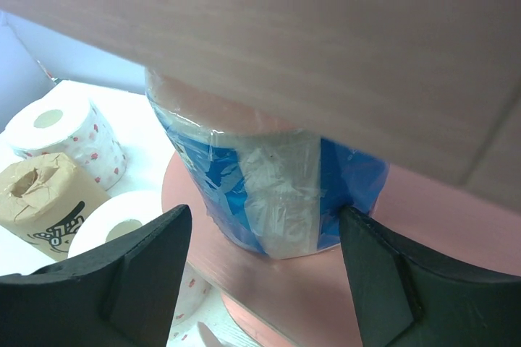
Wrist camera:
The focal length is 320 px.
Input: Left or right: which way must the jaws travel to line up with the white roll seen at (132, 209)?
Output: left
Input: how far in front of the tool tip is the white roll seen at (132, 209), along the approach
[mm] Just the number.
Output: 91
